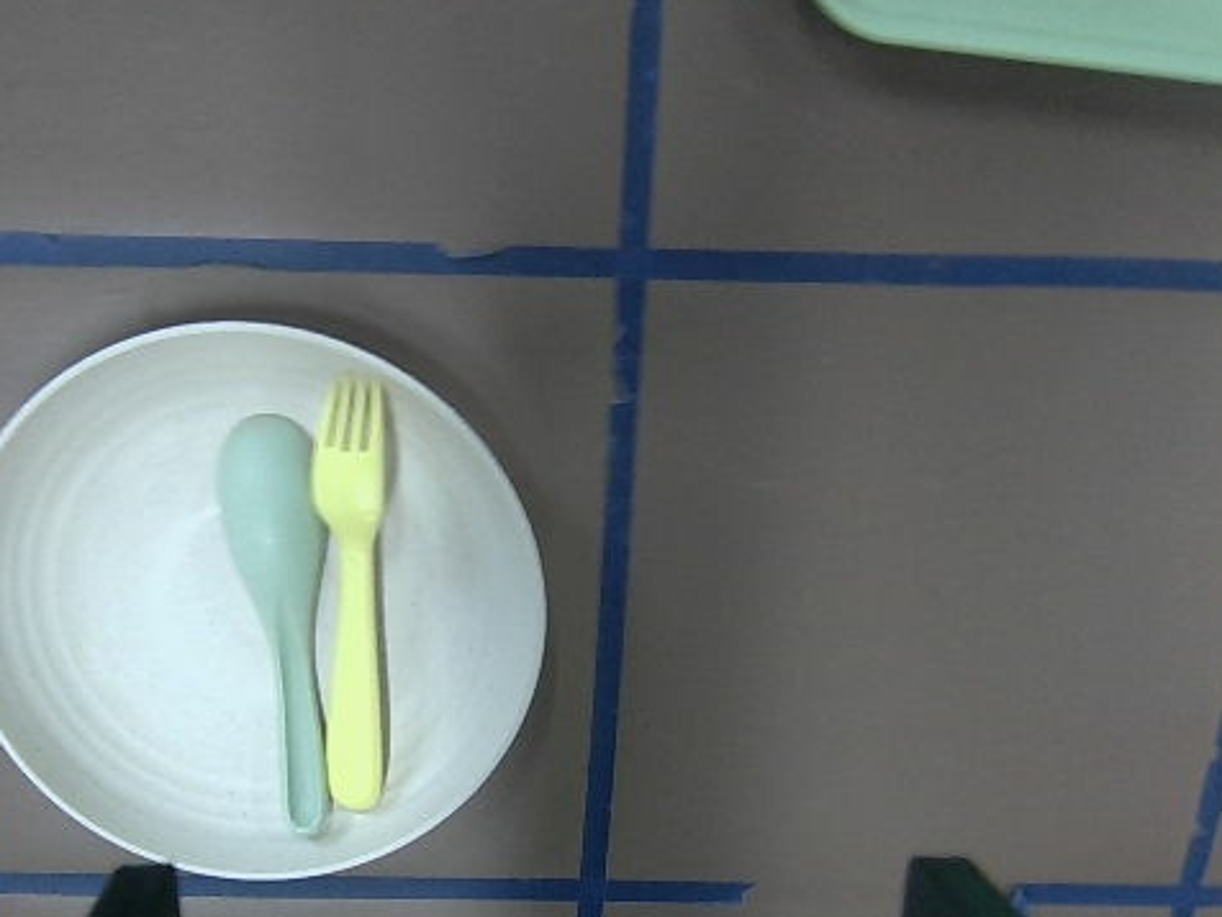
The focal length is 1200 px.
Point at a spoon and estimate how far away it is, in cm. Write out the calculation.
Pixel: (263, 476)
Opposite edges: (257, 417), (317, 831)
Span in pixels = √((317 − 257)² + (831 − 417)²) = 418 px
Real span ≈ 15.1 cm
Depth = focal length × real span / span in pixels = 1200 × 15.1 / 418 = 43.3 cm
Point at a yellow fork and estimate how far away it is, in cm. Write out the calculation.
Pixel: (347, 463)
Opposite edges: (347, 381), (347, 805)
Span in pixels = 805 − 381 = 424 px
Real span ≈ 15.2 cm
Depth = focal length × real span / span in pixels = 1200 × 15.2 / 424 = 43.0 cm
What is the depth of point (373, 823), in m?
0.443
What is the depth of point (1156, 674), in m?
0.450
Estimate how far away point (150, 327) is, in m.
0.404
